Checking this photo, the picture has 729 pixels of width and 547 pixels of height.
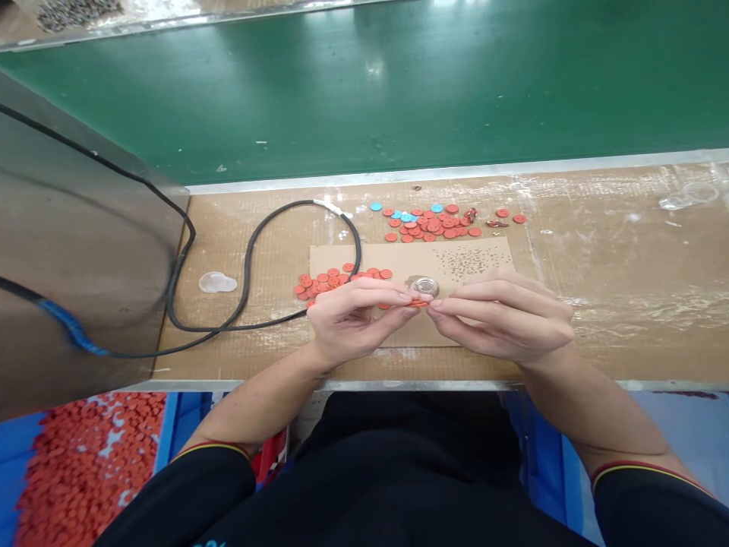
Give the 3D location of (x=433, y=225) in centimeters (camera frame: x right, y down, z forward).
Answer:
(10.2, -9.4, 35.3)

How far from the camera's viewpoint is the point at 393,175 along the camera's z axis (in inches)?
15.45

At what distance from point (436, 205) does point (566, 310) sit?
273 mm

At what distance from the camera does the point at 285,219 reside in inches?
15.05

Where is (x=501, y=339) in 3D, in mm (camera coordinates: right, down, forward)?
(98, 63, 172)

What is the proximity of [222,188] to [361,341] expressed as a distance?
0.43 m

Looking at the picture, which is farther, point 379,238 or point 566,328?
point 379,238

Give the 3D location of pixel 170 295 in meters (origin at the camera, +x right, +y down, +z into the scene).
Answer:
(-0.293, 0.044, 0.355)

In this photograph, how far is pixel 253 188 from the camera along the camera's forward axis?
0.41 meters

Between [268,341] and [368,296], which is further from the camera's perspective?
[268,341]

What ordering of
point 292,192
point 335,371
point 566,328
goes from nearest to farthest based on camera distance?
point 566,328 < point 335,371 < point 292,192

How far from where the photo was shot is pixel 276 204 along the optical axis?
0.39m

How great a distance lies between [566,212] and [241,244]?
0.49 metres

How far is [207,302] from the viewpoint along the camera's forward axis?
1.177ft

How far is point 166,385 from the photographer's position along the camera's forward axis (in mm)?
327

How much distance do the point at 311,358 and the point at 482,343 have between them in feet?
0.50

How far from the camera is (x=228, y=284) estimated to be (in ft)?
1.11

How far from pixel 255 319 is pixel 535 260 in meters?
0.41

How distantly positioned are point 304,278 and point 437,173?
30.7 centimetres

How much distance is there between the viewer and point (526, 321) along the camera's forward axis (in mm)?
147

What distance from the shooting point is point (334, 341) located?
0.640 ft

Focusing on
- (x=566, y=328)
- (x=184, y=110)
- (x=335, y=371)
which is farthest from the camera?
(x=184, y=110)
